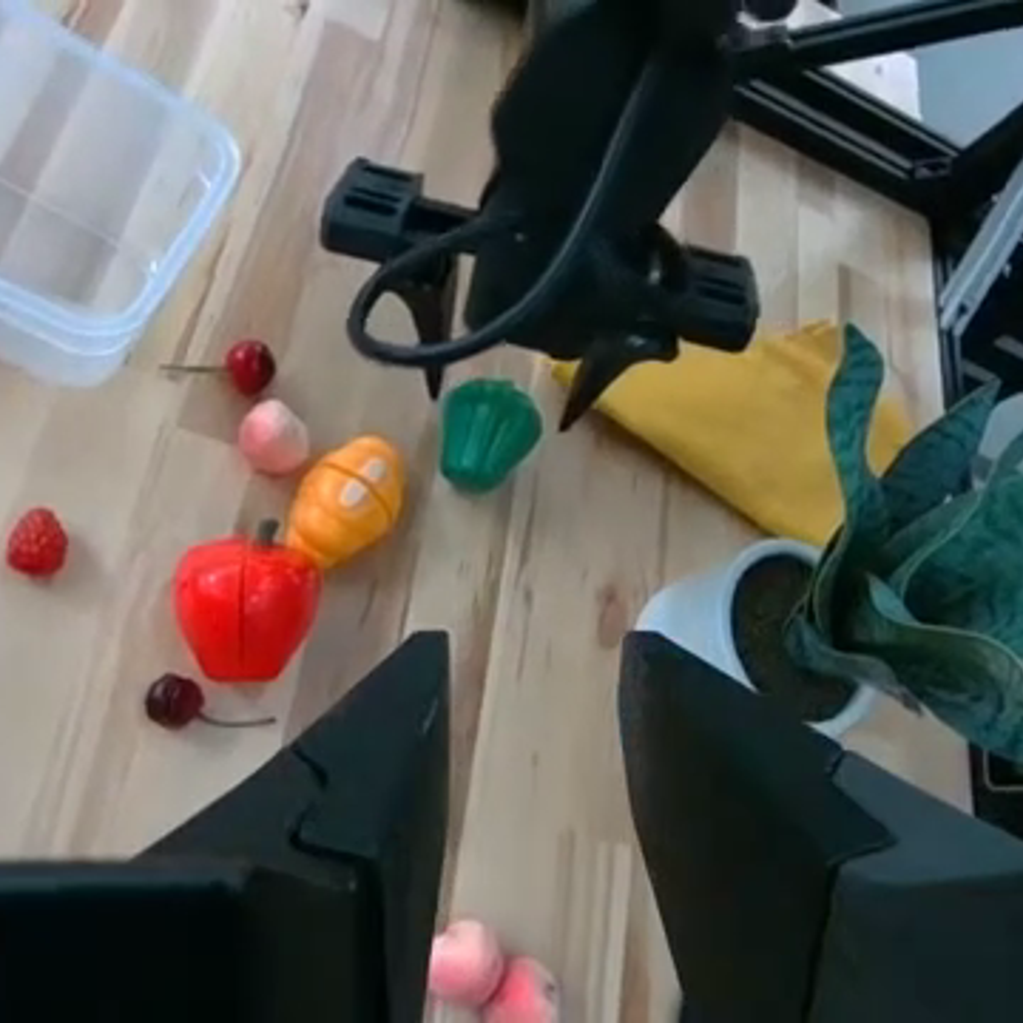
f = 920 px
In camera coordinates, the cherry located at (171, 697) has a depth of 36.5 cm.
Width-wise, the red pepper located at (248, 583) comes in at 5.6 cm.
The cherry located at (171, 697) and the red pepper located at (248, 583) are 5.6 cm apart.
